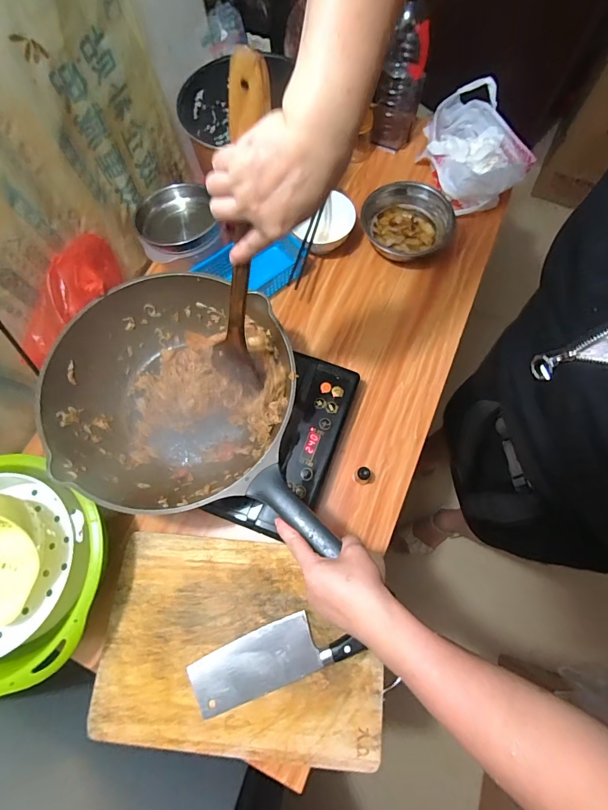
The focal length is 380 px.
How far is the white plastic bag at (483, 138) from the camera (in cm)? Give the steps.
Opposite edges: (444, 99), (507, 191)
True size ≈ 22.2 cm
Size in the image = √((507 − 444)² + (191 − 99)²) = 112 px
Distance from the camera = focal length × true size ÷ size in the image = 380 × 22.2 ÷ 112 = 75.3 cm
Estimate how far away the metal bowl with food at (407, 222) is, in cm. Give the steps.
Opposite edges: (360, 220), (455, 220)
True size ≈ 18.2 cm
Size in the image = 455 − 360 = 95 px
Distance from the camera = focal length × true size ÷ size in the image = 380 × 18.2 ÷ 95 = 72.8 cm
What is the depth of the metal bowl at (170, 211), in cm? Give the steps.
Opposite edges: (134, 221), (215, 221)
True size ≈ 14.2 cm
Size in the image = 215 − 134 = 81 px
Distance from the camera = focal length × true size ÷ size in the image = 380 × 14.2 ÷ 81 = 66.6 cm
